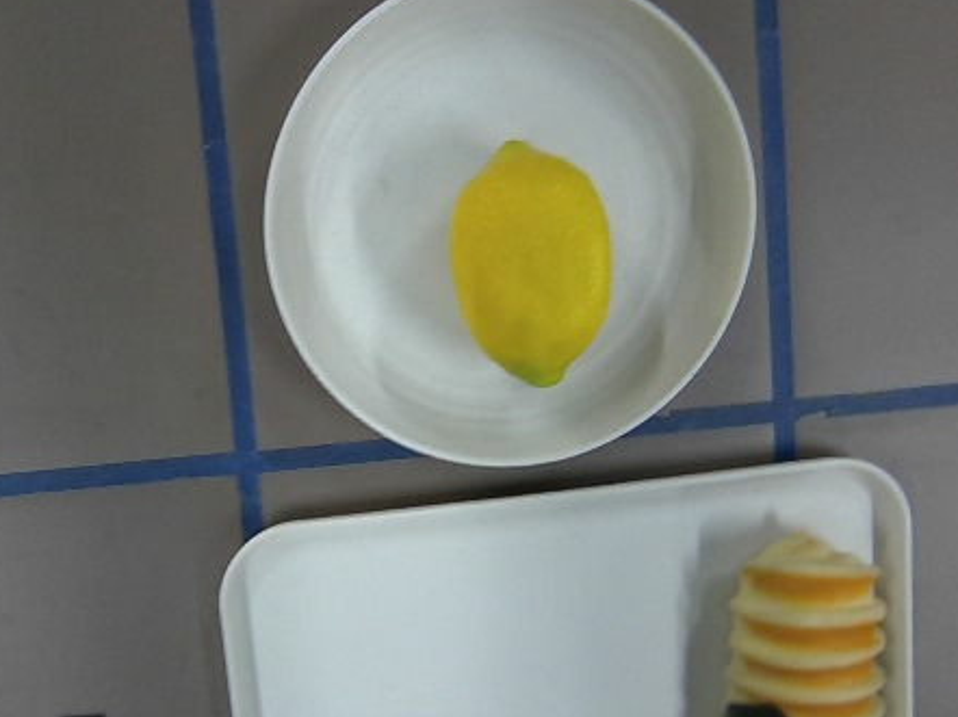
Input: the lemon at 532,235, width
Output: The breadth of the lemon at 532,235 is about 6.0 centimetres.
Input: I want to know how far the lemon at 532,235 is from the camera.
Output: The distance from the camera to the lemon at 532,235 is 37.1 centimetres.
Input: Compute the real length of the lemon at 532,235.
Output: Taking its longest dimension, the lemon at 532,235 measures about 9.1 centimetres.
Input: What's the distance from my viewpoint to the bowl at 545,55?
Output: In camera coordinates, the bowl at 545,55 has a depth of 41.5 centimetres.
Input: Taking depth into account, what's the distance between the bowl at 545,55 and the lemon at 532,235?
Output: A string stretched from the bowl at 545,55 to the lemon at 532,235 would measure 9.2 centimetres.
